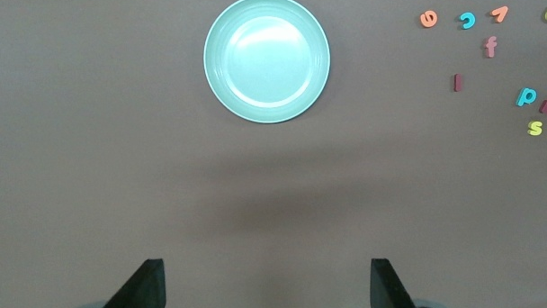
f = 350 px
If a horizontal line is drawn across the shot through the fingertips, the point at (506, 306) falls below it.
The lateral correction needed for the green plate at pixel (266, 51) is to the left.
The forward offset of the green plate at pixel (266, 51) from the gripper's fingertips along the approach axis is 16.2 in.
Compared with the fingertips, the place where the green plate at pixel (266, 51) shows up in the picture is higher.
